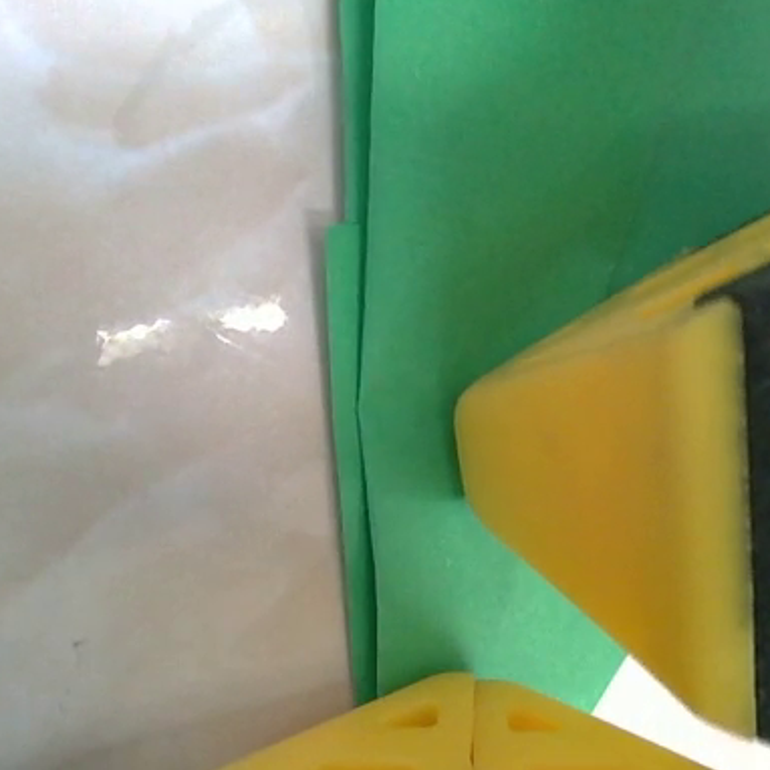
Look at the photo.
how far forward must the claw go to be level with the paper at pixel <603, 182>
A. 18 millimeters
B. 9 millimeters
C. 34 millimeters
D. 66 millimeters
C
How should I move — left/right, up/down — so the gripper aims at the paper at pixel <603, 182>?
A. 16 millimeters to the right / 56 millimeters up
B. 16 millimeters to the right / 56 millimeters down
A
